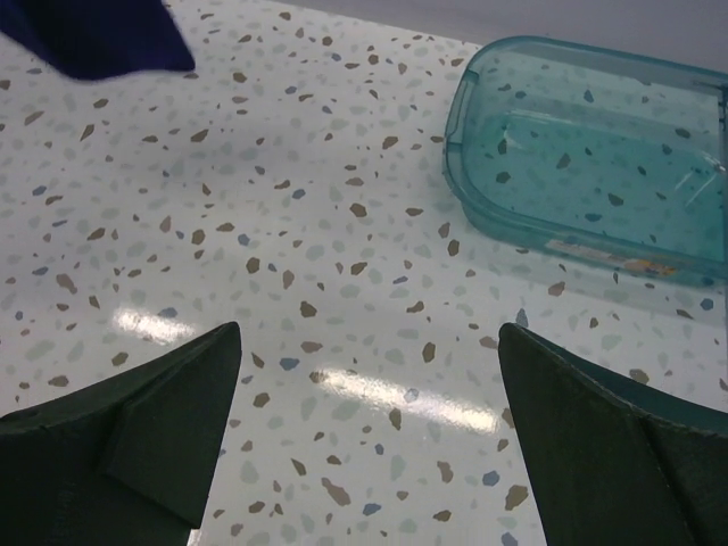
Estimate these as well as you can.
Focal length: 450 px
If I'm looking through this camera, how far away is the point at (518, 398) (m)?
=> 0.131
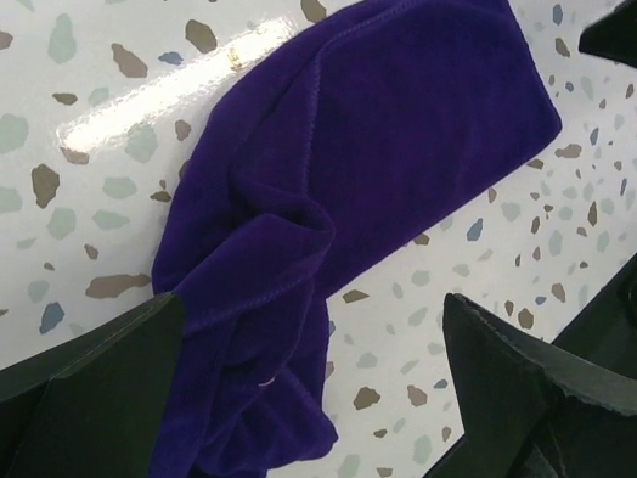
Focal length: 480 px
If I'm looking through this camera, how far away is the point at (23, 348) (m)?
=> 0.236
